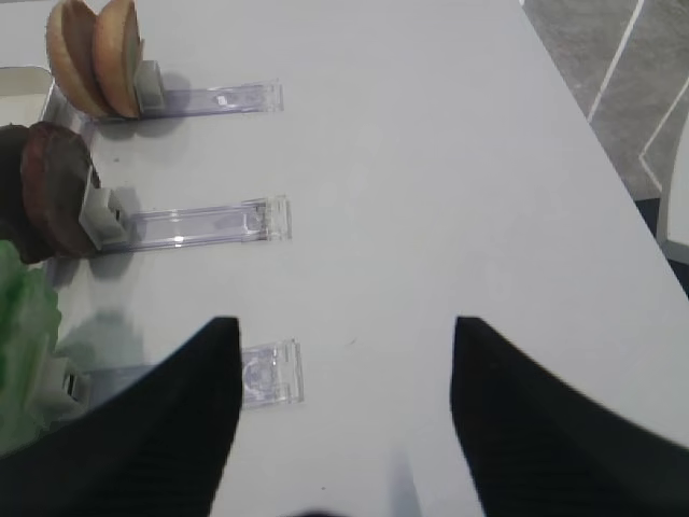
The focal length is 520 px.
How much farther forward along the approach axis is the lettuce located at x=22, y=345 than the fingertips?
3.8 inches.
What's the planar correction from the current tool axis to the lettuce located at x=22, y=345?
Left by 5.6 inches; down by 2.4 inches.
